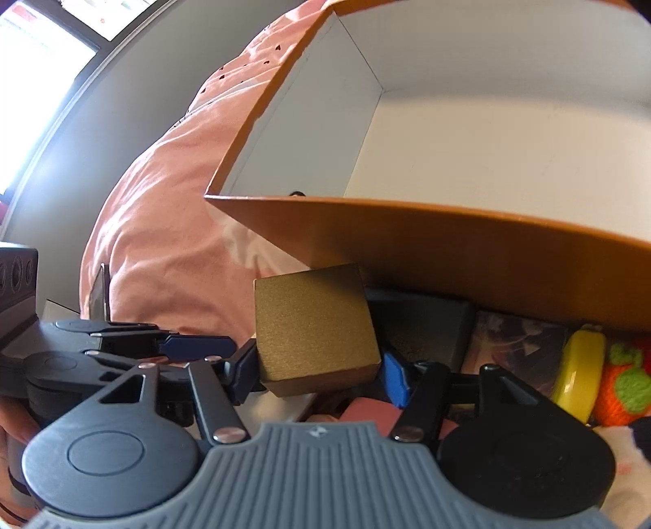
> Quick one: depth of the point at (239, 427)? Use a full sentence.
Relative to the camera, the point at (239, 427) sits at a depth of 0.058 meters.
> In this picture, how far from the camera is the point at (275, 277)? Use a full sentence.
Measured from the camera, the point at (275, 277) is 0.148 meters away.
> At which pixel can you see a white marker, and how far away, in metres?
I'd need a view that shows the white marker, and this one doesn't.
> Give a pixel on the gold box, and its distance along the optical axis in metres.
(313, 326), 0.134 meters
